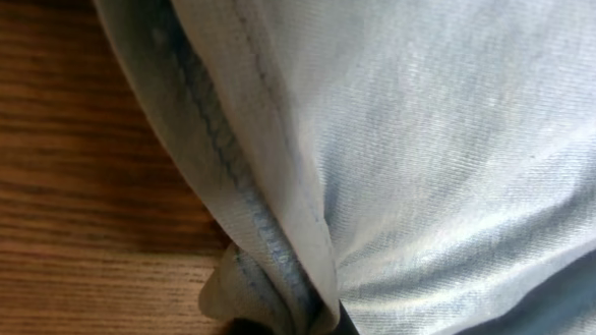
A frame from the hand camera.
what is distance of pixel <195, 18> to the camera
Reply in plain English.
Along the camera's viewing axis, pixel <195, 18> is 65 mm out.
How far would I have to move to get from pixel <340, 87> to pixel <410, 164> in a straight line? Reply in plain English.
Straight-line distance, pixel <340, 87> to pixel <410, 164>: 27 mm.
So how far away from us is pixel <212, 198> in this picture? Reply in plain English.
The camera depth at pixel <212, 198> is 80 mm.
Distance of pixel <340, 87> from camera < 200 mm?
yes
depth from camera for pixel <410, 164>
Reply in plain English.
The camera's distance to pixel <410, 164> comes out to 83 mm.
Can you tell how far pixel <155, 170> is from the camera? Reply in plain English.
The camera depth at pixel <155, 170> is 78 mm.
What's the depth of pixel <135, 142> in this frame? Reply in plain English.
In camera coordinates, pixel <135, 142> has a depth of 75 mm.
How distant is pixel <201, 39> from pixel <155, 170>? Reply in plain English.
The direct distance between pixel <155, 170> and pixel <201, 39> works out to 32 mm.
